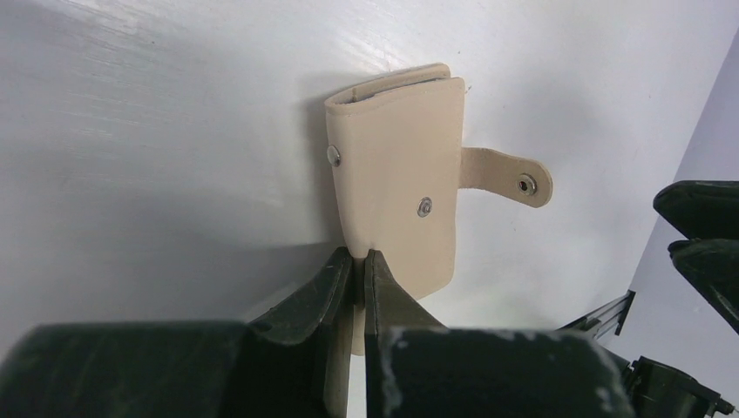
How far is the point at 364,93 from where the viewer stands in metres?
0.13

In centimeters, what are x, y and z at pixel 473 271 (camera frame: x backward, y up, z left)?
(-24.7, -3.8, -6.5)

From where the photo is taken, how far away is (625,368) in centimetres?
43.9

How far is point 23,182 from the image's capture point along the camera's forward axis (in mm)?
84

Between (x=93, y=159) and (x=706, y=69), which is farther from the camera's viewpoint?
(x=706, y=69)

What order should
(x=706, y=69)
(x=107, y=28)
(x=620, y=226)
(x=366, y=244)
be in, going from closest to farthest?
(x=107, y=28), (x=366, y=244), (x=620, y=226), (x=706, y=69)

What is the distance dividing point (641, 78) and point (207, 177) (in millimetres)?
401

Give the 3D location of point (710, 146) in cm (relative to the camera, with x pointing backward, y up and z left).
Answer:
(-62.4, 11.2, -56.1)

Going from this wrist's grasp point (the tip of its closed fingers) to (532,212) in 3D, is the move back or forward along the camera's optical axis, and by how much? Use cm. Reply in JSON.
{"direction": "forward", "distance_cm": 12.9}

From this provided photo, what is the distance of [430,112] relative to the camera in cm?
14.7

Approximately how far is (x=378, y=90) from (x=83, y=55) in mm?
86

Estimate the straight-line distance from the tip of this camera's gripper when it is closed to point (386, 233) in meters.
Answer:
0.01

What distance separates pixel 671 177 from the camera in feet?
2.02

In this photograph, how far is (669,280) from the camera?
2.189 feet

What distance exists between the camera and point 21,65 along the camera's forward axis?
7.8 centimetres

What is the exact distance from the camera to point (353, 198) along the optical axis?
0.438 ft

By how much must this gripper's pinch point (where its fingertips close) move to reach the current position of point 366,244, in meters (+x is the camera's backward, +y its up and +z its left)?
(0.005, 0.005, -0.002)

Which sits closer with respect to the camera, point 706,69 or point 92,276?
point 92,276

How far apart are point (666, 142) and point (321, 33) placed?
56.3 cm

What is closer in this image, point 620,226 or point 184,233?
point 184,233

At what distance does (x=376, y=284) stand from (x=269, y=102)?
65mm

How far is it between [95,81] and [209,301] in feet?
0.24

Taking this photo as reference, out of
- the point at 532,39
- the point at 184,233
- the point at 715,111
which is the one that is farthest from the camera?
the point at 715,111

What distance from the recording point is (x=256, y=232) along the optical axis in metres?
0.13

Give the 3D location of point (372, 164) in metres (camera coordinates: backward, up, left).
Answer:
(-0.134, 0.017, 0.001)

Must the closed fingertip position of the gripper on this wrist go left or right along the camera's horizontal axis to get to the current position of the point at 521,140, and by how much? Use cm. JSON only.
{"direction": "right", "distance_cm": 9.6}

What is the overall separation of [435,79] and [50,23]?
0.12m
